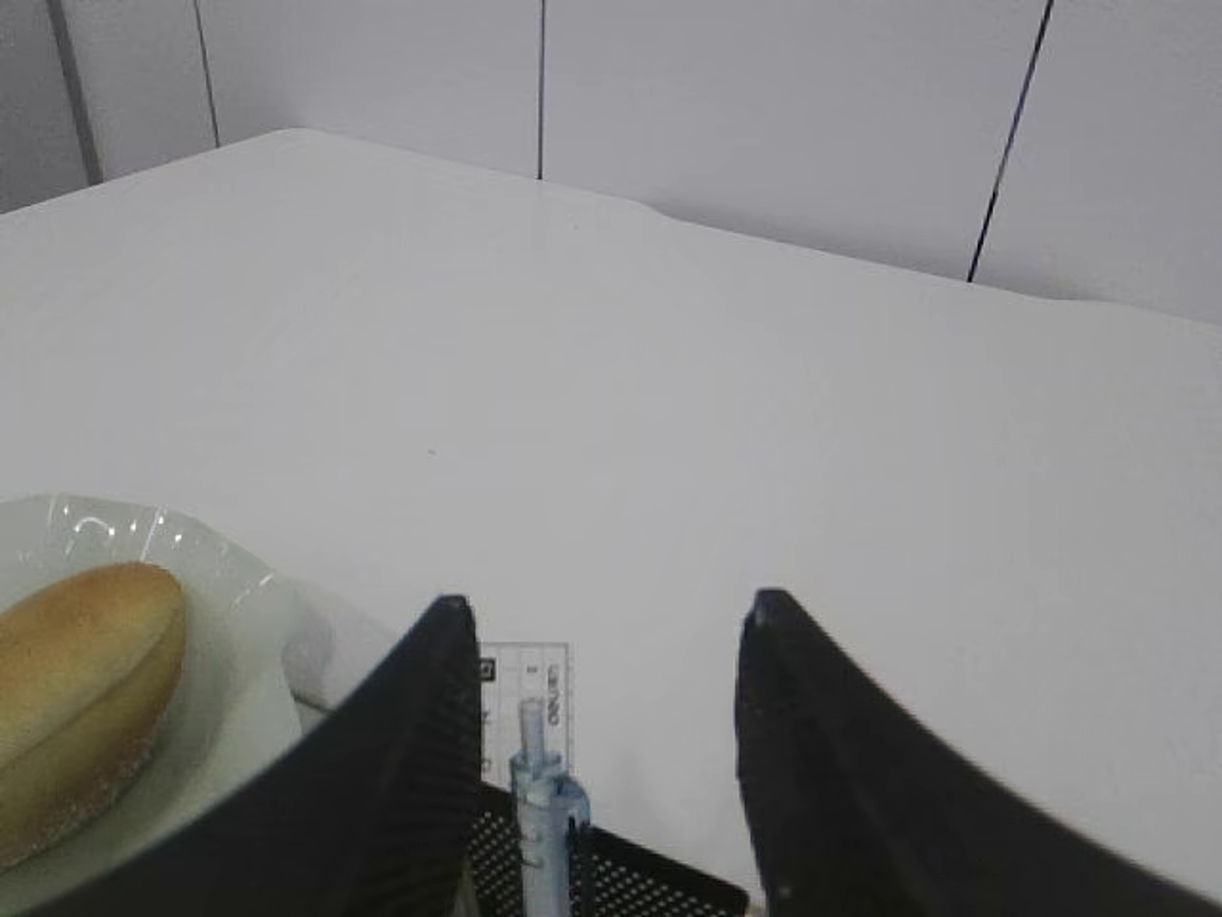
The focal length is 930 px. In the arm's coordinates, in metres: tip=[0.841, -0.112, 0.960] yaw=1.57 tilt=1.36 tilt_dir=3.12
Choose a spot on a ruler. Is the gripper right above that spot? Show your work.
Ruler: pixel (516, 669)
Going straight down, the gripper lands: below the image
Error right in the image ≈ -0.013 m
Error up in the image ≈ 0.050 m
Image right, in the arm's axes = (cos(yaw), sin(yaw)) = (cos(1.57), sin(1.57)) = (0.001, 1.000)
Image up, in the arm's axes = (-sin(yaw), cos(yaw)) = (-1.000, 0.001)
Move = error right × image right + error up × image up = -0.013 × (0.001, 1.000) + 0.050 × (-1.000, 0.001) = (-0.050, -0.013) m
New position = tip + move = (0.841, -0.112) + (-0.050, -0.013) = (0.791, -0.125) m
Length of the move = √((-0.050)² + (-0.013)²) = 0.052 m
Lined up (within 0.02 m)? 0.052 ≥ 0.02, so no
